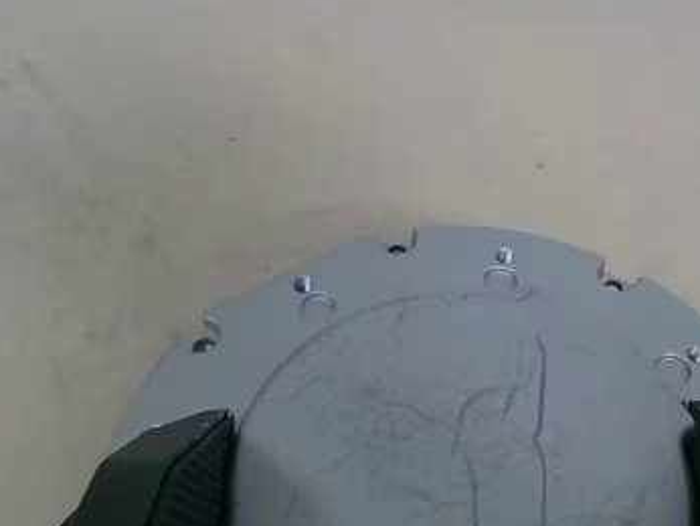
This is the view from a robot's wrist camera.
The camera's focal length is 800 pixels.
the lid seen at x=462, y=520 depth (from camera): 8.5 centimeters
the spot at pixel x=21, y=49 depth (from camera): 20.6 centimeters
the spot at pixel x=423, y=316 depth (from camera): 10.3 centimeters
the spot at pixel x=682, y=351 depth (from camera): 10.3 centimeters
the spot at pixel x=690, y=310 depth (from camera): 10.9 centimeters
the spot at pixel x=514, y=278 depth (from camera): 11.0 centimeters
